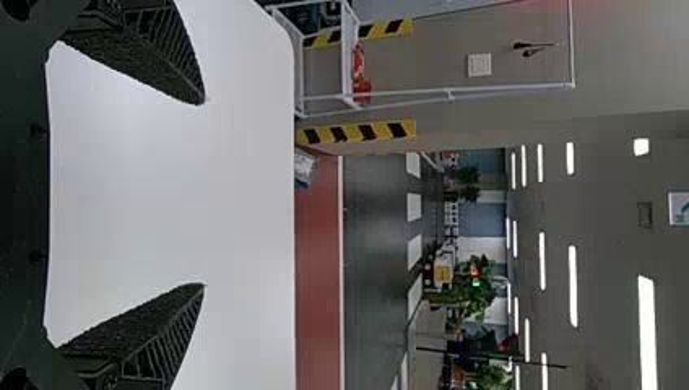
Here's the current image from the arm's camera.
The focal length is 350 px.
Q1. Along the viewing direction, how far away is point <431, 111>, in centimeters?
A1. 207.4 centimeters

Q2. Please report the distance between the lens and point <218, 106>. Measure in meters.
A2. 0.431 meters

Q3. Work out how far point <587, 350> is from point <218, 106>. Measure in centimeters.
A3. 620.5 centimeters

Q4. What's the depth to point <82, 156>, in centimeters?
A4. 27.9 centimeters

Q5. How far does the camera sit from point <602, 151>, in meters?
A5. 4.415 meters

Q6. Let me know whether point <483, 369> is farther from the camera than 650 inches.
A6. no

